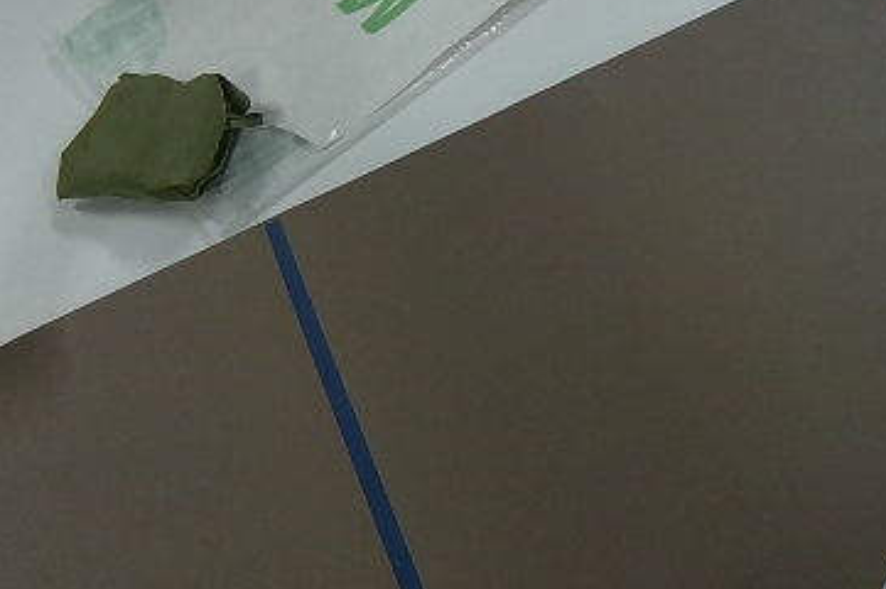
1. How much is the width of the cloth near (158, 141)?
Options: 7 cm | 12 cm
12 cm
